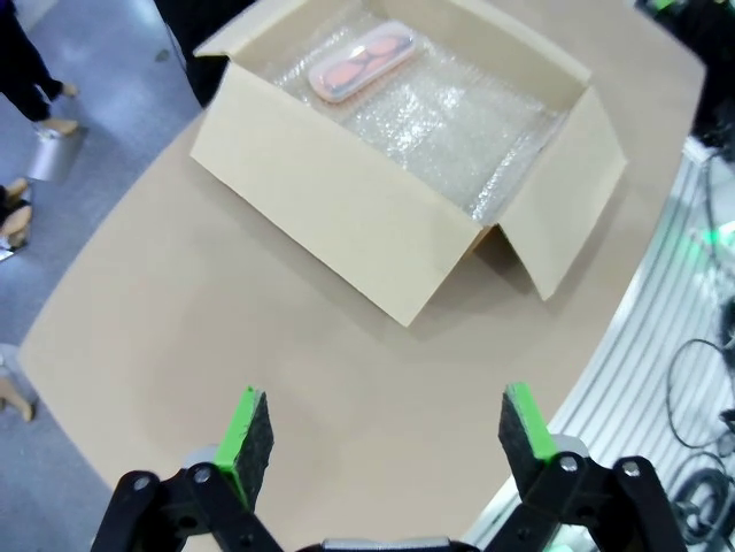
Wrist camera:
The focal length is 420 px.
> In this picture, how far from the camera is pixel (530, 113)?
Around 0.504 m
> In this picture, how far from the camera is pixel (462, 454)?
Around 0.422 m
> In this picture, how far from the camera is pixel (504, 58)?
Around 0.477 m
